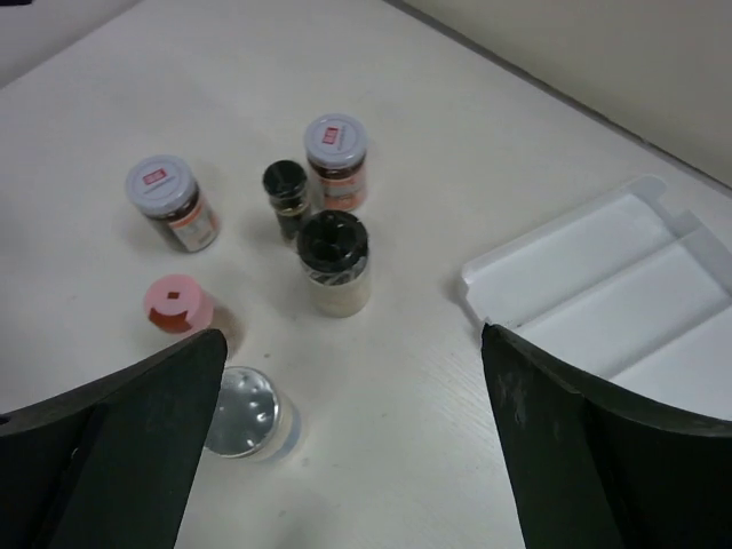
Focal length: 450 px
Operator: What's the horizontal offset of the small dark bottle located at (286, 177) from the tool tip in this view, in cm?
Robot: Left: 6.8 centimeters
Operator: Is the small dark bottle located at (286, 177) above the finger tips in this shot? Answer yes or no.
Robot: Yes
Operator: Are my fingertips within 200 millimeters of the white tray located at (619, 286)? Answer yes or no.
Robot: No
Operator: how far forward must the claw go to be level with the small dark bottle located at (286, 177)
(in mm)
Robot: 252 millimeters
